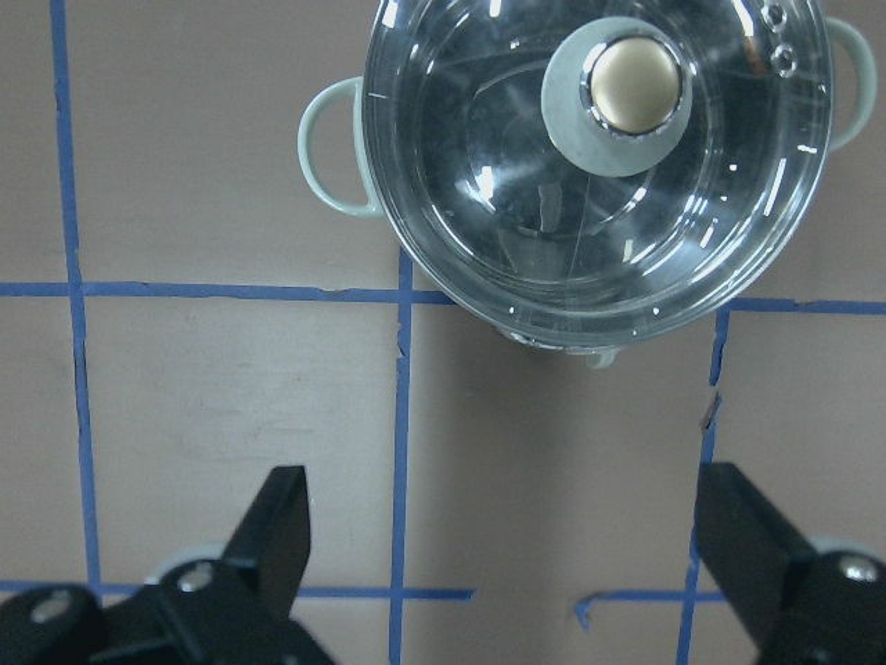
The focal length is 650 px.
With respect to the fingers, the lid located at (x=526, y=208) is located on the right.
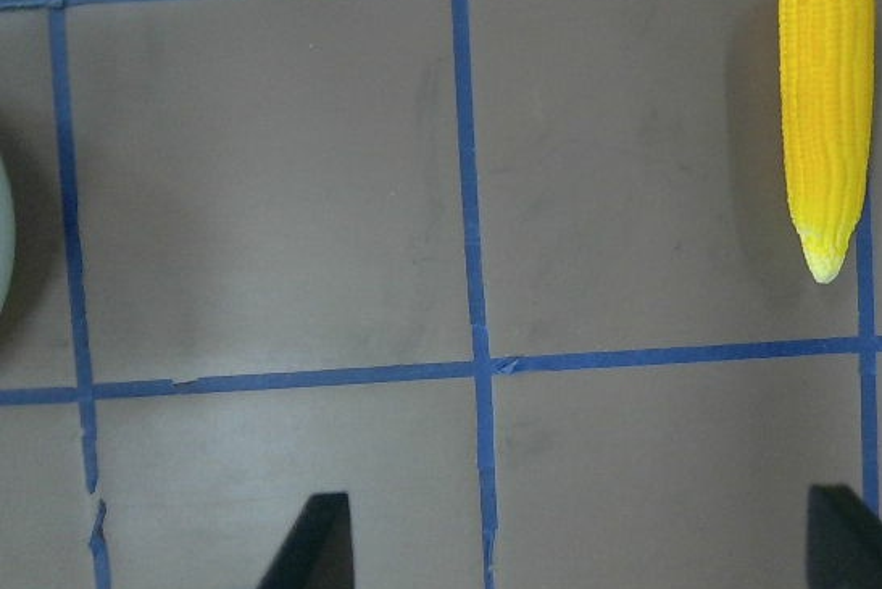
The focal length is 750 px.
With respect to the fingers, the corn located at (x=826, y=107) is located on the right.
